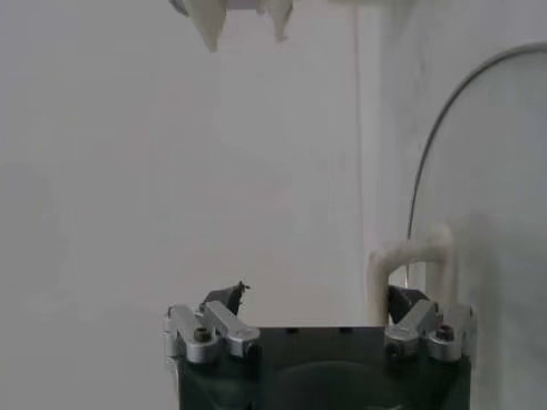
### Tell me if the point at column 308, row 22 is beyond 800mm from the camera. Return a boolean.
False

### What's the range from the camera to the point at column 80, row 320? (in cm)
60.9cm.

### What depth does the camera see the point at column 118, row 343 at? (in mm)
609mm.

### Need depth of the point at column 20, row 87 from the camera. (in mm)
615mm.

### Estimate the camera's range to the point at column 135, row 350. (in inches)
24.0in.

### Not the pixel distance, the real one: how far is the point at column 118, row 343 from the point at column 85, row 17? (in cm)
53.9cm.

